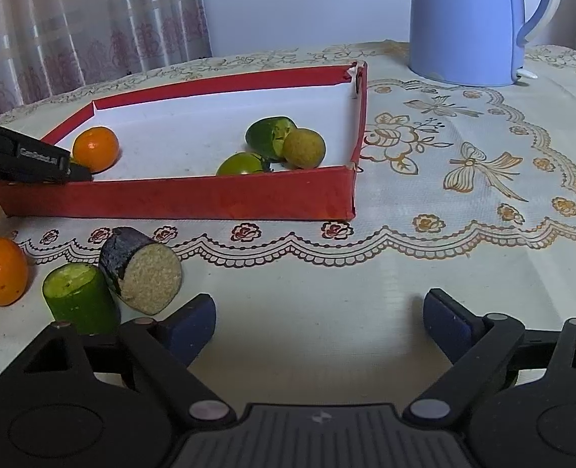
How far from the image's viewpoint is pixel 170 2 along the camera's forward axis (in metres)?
1.084

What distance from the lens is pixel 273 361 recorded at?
146 mm

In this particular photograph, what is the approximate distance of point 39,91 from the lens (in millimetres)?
842

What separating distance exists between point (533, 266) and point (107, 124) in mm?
429

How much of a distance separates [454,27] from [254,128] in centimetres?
26.9

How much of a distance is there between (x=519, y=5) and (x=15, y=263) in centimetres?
51.4

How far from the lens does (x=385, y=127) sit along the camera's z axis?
0.964 ft

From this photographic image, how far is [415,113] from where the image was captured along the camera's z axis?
309mm

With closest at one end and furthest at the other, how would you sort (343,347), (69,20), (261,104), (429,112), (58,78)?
(343,347)
(429,112)
(261,104)
(69,20)
(58,78)

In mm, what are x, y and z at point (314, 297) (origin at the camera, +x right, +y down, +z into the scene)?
(12, 29, 171)

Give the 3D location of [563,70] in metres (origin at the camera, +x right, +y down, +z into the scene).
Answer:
(0.400, -0.234, 0.403)

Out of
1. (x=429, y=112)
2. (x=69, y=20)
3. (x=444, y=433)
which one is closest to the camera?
(x=444, y=433)

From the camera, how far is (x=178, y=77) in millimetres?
518

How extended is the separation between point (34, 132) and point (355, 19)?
88.6 centimetres

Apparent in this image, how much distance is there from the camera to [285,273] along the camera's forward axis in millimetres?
186

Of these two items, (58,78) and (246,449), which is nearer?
(246,449)

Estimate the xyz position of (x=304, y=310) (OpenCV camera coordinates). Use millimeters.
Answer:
(7, 34, 165)

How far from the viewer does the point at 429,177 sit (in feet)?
0.758

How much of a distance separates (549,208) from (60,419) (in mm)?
247

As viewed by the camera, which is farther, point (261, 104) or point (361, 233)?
point (261, 104)

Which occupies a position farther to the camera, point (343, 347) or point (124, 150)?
point (124, 150)

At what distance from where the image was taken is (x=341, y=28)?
38.68 inches

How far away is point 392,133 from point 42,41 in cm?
104.0
